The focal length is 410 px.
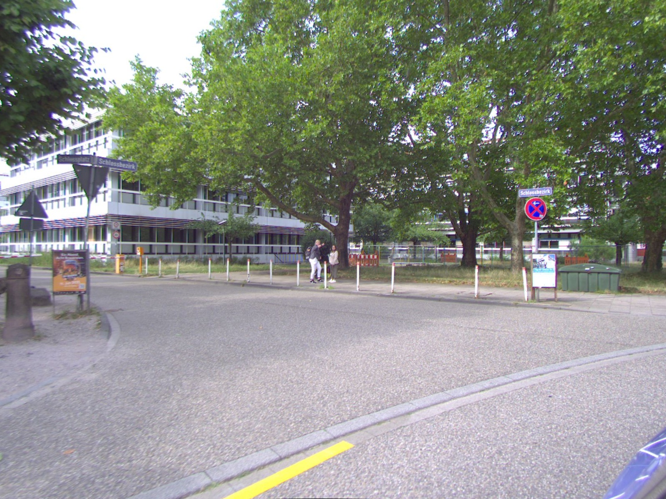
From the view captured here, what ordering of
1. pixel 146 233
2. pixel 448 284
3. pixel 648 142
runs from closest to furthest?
pixel 448 284 → pixel 648 142 → pixel 146 233

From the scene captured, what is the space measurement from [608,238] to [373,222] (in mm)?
25322

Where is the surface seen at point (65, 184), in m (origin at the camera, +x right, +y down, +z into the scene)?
(-22.32, -5.25, 33.84)

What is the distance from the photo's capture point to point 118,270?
2262 cm

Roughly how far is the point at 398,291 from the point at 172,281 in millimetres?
9933

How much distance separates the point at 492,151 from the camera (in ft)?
87.3

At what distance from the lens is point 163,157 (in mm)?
16682

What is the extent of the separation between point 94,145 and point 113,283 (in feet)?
67.0

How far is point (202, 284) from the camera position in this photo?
16.1 m

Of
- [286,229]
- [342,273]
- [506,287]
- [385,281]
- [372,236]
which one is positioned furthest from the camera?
[372,236]

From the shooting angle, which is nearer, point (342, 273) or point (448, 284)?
point (448, 284)

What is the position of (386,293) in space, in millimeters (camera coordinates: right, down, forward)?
(1651, 1309, 12849)

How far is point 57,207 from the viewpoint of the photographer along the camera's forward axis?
36140 mm

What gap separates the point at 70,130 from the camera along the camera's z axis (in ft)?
24.5

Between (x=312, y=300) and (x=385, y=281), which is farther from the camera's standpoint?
(x=385, y=281)

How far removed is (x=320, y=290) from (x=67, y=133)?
28.8ft

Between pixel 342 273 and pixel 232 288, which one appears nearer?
pixel 232 288

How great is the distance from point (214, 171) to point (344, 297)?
489 inches

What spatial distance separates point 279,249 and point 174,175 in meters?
22.4

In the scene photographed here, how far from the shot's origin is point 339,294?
13131 mm

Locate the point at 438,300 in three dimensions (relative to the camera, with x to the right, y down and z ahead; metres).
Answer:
(2.91, 1.35, 11.52)

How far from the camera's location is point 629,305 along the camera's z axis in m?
10.3

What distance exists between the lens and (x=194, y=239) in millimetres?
35452
